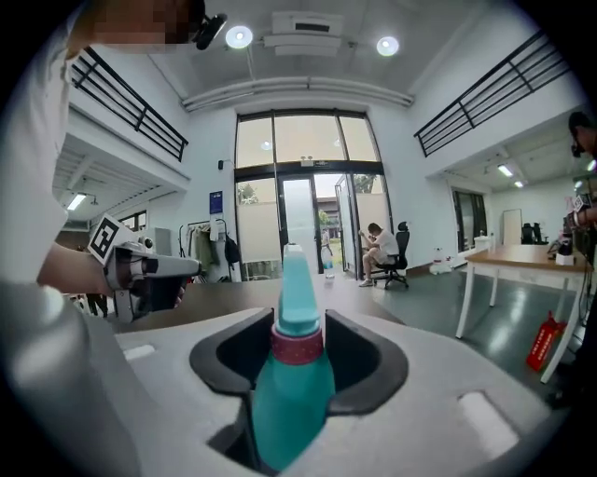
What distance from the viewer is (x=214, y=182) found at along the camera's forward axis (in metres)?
2.470

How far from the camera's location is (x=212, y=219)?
227.2 cm

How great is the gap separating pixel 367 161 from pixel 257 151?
2549 millimetres

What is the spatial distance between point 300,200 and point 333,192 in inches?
37.76

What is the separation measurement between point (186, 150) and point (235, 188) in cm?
161.1

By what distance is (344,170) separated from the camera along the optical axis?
9.368 ft

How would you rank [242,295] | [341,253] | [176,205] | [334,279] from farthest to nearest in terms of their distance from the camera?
[341,253] → [176,205] → [334,279] → [242,295]

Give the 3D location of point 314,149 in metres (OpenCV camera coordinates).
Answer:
(0.331, -2.079, 2.884)

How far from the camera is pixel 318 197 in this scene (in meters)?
3.033

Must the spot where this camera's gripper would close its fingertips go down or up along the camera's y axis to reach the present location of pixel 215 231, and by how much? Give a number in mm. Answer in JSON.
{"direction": "up", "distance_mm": 212}

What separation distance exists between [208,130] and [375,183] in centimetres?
413.3

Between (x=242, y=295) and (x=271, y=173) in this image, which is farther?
(x=271, y=173)

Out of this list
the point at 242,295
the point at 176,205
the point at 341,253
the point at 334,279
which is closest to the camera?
the point at 242,295

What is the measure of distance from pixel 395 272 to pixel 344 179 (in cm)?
225.0

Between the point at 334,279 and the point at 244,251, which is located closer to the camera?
the point at 334,279

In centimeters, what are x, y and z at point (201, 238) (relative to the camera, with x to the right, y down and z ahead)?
(-163.3, -4.3, 205.0)

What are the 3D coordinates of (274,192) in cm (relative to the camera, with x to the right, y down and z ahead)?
(-53.7, -101.7, 285.8)

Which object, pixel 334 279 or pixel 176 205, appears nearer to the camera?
pixel 334 279

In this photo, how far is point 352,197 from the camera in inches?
112.71

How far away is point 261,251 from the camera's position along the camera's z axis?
9.356 feet

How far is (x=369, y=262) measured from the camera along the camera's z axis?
8.091 feet

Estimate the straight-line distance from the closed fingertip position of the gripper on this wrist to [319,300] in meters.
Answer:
0.529

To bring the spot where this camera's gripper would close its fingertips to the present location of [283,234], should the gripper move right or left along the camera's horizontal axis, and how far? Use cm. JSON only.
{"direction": "left", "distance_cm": 34.0}

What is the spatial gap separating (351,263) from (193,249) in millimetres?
3278

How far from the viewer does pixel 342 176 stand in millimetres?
3022

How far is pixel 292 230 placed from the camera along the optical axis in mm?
2877

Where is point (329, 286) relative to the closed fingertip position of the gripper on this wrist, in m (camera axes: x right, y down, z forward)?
(0.170, 0.202, 0.649)
